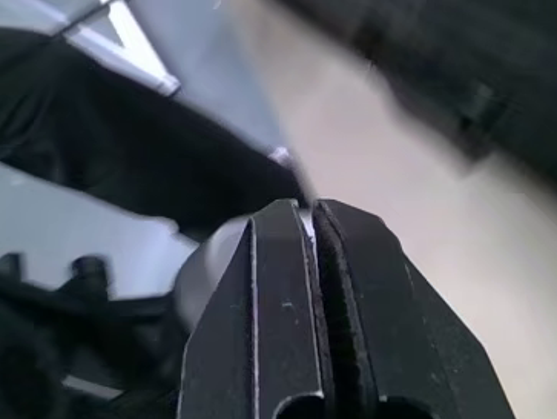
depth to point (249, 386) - 6.0 cm
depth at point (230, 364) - 6.3 cm
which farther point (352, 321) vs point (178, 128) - point (178, 128)
